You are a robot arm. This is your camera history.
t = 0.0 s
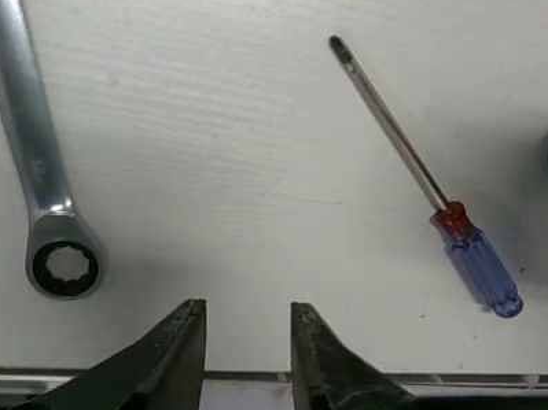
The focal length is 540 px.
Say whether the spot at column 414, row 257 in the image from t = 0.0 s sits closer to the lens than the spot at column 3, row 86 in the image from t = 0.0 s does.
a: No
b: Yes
a
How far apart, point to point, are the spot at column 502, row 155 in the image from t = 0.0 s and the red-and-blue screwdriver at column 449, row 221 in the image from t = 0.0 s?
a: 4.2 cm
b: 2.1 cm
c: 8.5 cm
a
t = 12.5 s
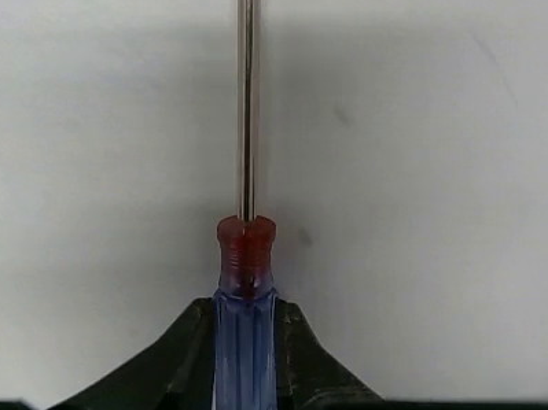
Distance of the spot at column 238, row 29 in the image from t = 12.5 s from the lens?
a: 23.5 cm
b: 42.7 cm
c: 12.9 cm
c
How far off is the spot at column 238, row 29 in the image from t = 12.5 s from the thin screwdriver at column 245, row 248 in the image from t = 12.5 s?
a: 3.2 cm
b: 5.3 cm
b
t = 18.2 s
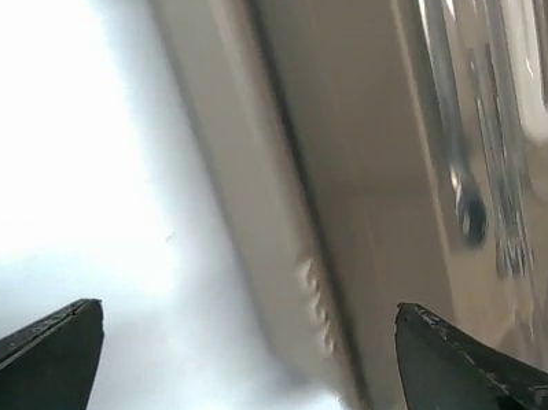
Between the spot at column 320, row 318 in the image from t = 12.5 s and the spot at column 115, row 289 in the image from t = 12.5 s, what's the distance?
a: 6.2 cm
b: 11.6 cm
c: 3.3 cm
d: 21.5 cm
a
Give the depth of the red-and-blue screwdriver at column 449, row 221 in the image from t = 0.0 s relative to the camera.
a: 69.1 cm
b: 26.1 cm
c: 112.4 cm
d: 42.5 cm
b
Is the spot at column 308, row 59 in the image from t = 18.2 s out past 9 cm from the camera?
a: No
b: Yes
b
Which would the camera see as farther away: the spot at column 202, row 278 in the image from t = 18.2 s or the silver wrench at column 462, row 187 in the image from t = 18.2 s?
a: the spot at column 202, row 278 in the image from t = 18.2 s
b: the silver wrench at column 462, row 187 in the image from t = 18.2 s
a
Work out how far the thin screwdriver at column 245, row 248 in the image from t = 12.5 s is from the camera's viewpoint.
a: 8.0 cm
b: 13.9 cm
b
